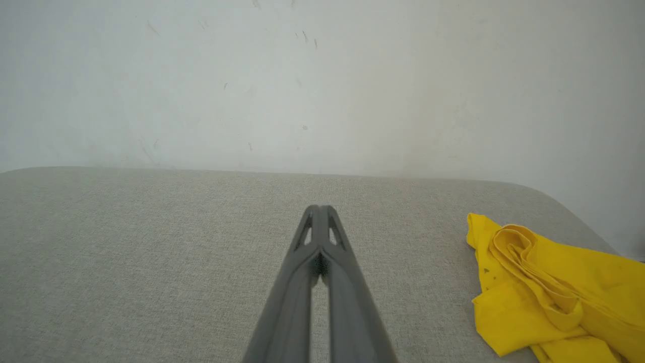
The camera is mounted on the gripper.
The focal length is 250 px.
[request] In this image, which is closer: the garment located at 549,293 or pixel 245,198?
[reply] The garment located at 549,293.
[request] How far off is pixel 162,311 from whoever took this picture?
[reply] 0.202 m.
[request] need distance the garment located at 549,293 to pixel 245,198
[reply] 0.332 m.
[request] Give me the range from the camera to pixel 456,146.
[reply] 0.500 m.
